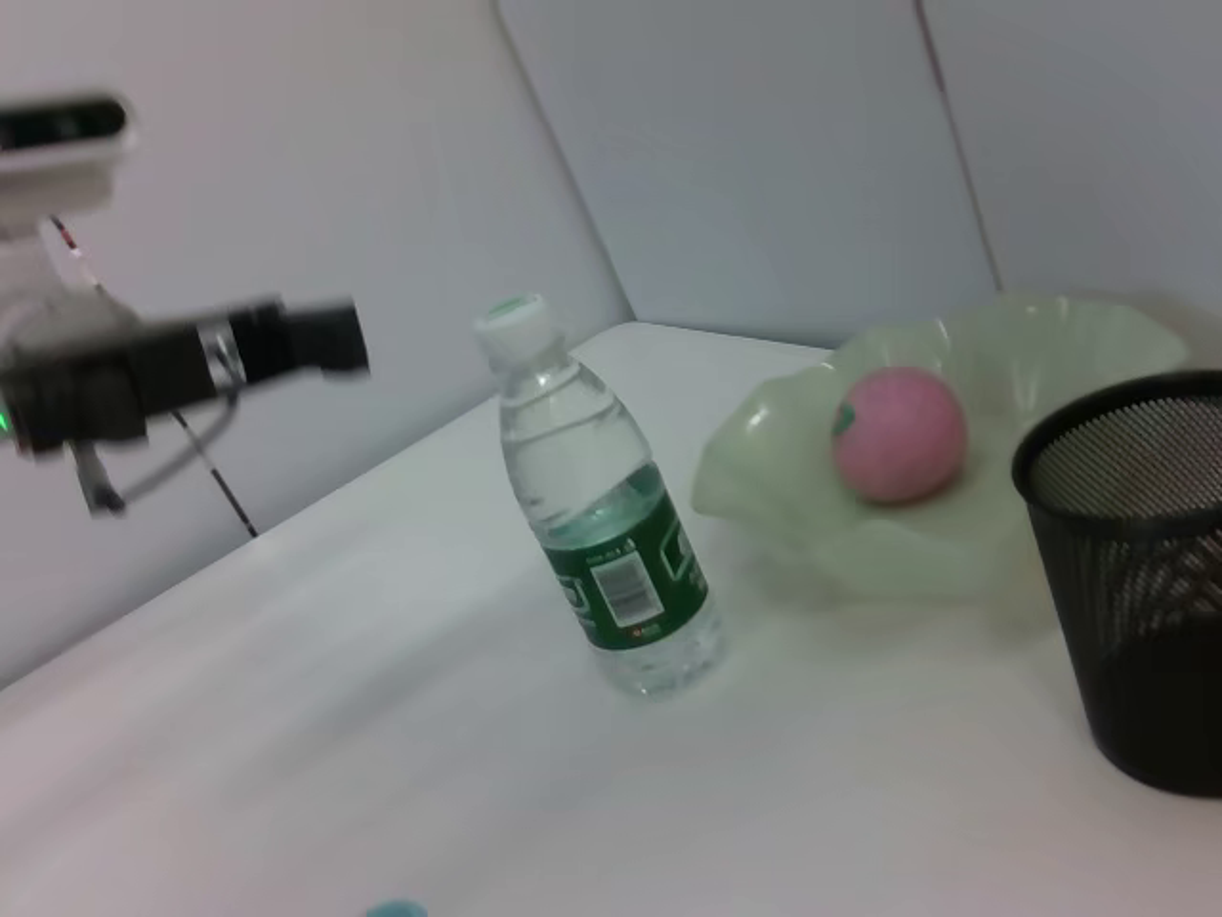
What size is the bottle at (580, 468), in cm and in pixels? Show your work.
Real size ~ 18.0 cm
Opposite edges: (500, 304), (685, 682)
Size in the image = sqrt((685 - 500)**2 + (682 - 304)**2) = 421 px
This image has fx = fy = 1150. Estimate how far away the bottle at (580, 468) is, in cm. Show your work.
Depth = focal length * real size / size in the image = 1150 * 18.0 / 421 = 49.2 cm
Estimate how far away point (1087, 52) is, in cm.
50.3
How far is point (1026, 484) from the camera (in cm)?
35.1
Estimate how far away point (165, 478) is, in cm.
86.9
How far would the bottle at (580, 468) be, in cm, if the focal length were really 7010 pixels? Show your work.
Depth = focal length * real size / size in the image = 7010 * 18.0 / 421 = 299.7 cm
